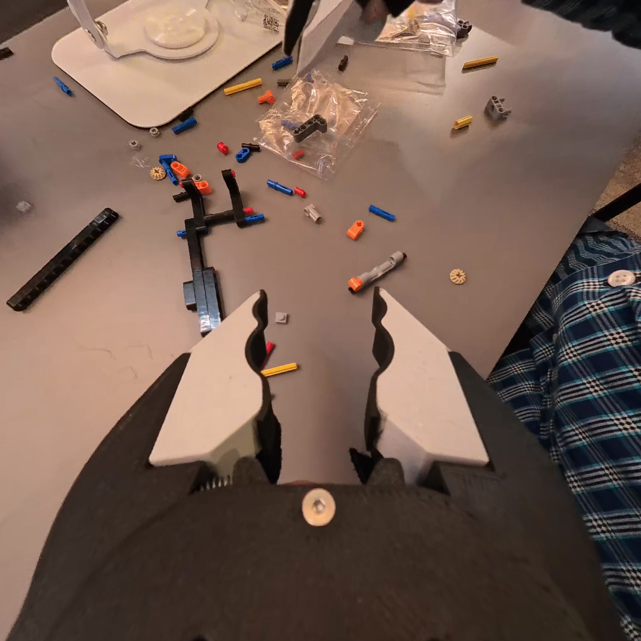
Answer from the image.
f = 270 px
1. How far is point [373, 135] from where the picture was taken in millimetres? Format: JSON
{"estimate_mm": 260}
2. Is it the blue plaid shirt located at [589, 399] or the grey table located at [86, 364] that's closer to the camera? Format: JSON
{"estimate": "blue plaid shirt"}
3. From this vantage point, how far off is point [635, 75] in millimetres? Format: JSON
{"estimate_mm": 290}
